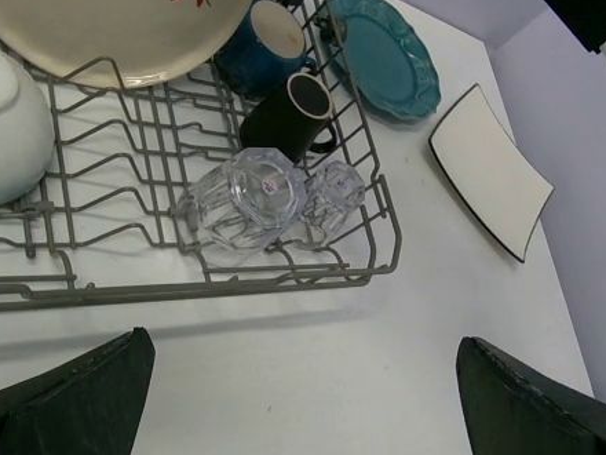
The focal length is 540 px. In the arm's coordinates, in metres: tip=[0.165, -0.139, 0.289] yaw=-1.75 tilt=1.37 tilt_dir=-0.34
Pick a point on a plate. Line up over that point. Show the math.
Plate: at (156, 10)
Where the gripper would land: (56, 452)
Gap right in the image ~ -0.013 m (measured in the arm's xy plane; from this camera angle, the point appears right of the landing spot)
Gap up in the image ~ 0.333 m
Image right, in the arm's axes = (cos(yaw), sin(yaw)) = (cos(-1.75), sin(-1.75)) = (-0.178, -0.984)
Image up, in the arm's axes = (-sin(yaw), cos(yaw)) = (0.984, -0.178)
Move = gap right * image right + gap up * image up = -0.013 * (-0.178, -0.984) + 0.333 * (0.984, -0.178) = (0.330, -0.046) m
Goal = tip + move = (0.165, -0.139) + (0.330, -0.046) = (0.495, -0.185) m
Length of the move = sqrt(0.330**2 + (-0.046)**2) = 0.333 m
Lined up before the move (within 0.02 m)? 0.333 >= 0.02, so no
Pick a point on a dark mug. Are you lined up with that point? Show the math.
Dark mug: at (294, 113)
Where the gripper would land: (56, 452)
Gap right in the image ~ 0.118 m
Gap up in the image ~ 0.292 m
Image right, in the arm's axes = (cos(yaw), sin(yaw)) = (cos(-1.75), sin(-1.75)) = (-0.178, -0.984)
Image up, in the arm's axes = (-sin(yaw), cos(yaw)) = (0.984, -0.178)
Move = gap right * image right + gap up * image up = 0.118 * (-0.178, -0.984) + 0.292 * (0.984, -0.178) = (0.266, -0.168) m
Goal = tip + move = (0.165, -0.139) + (0.266, -0.168) = (0.431, -0.307) m
Length of the move = sqrt(0.266**2 + (-0.168)**2) = 0.315 m
Lined up (within 0.02 m)? 0.315 >= 0.02, so no
